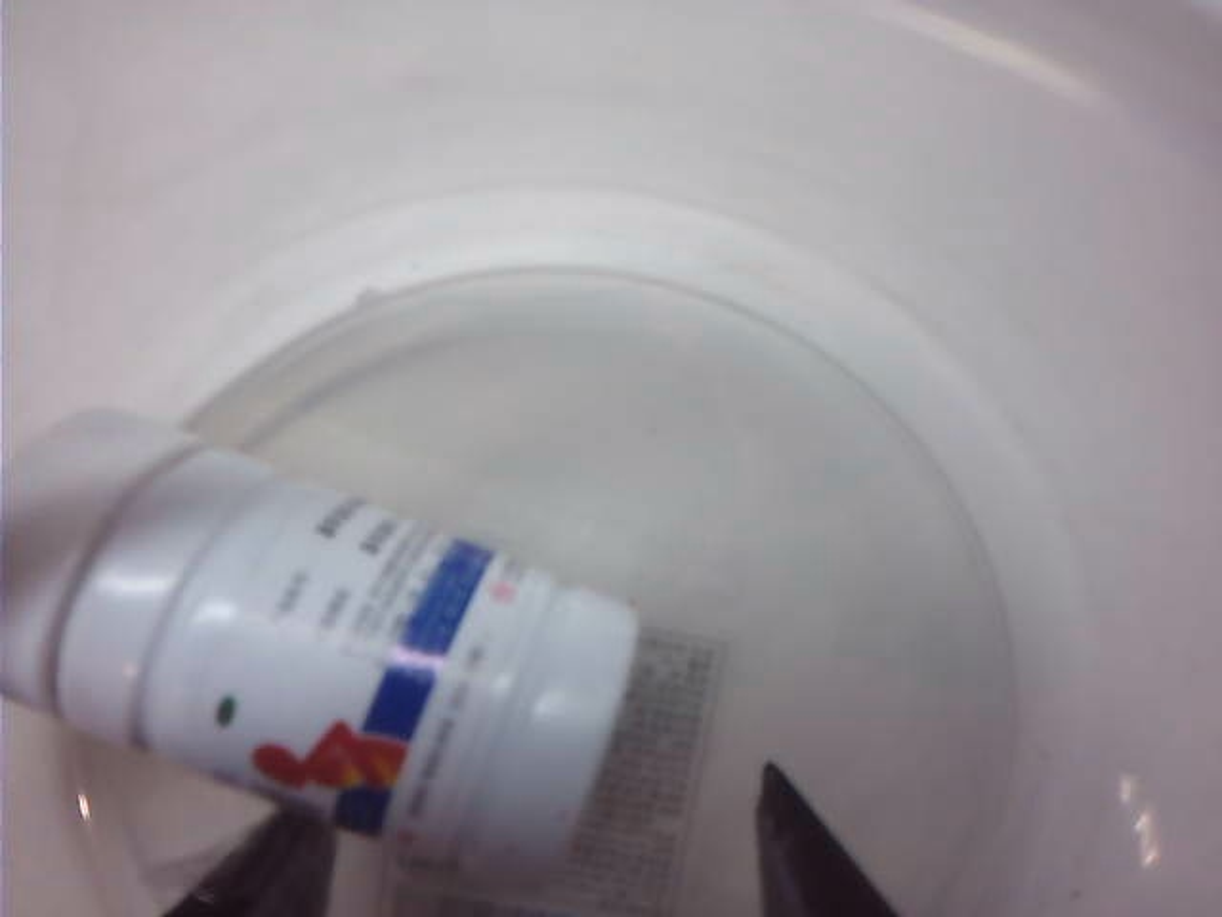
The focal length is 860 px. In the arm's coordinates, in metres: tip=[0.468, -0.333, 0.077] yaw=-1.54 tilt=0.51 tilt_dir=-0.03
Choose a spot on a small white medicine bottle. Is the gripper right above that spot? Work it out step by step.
Small white medicine bottle: pixel (327, 669)
Spot straight below the gripper: (542, 808)
Offset right in the picture ≈ -0.019 m
Offset up in the picture ≈ 0.018 m
Picture right, in the arm's axes = (cos(yaw), sin(yaw)) = (cos(-1.54), sin(-1.54)) = (0.031, -1.000)
Picture up, in the arm's axes = (-sin(yaw), cos(yaw)) = (1.000, 0.031)
Move = offset right * picture right + offset up * picture up = -0.019 * (0.031, -1.000) + 0.018 * (1.000, 0.031) = (0.017, 0.020) m
Target = tip + move = (0.468, -0.333) + (0.017, 0.020) = (0.485, -0.313) m
Length of the move = sqrt(0.017^2 + 0.020^2) = 0.026 m
Lined up (within 0.02 m)? 0.026 >= 0.02, so no
